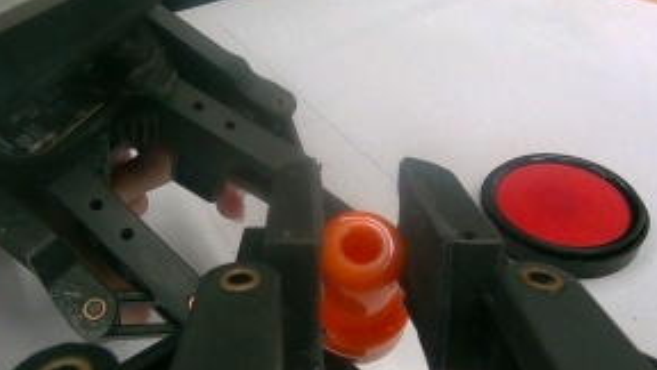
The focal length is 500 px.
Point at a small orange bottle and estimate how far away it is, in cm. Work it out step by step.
Pixel: (361, 259)
Opposite edges: (365, 213), (365, 362)
Size in the image = 362 - 213 = 149 px
Physical size ≈ 3.0 cm
Distance = focal length * physical size / size in the image = 500 * 3.0 / 149 = 10.1 cm
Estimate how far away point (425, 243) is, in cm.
8.3
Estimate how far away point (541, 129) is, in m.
0.29
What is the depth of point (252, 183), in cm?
14.3
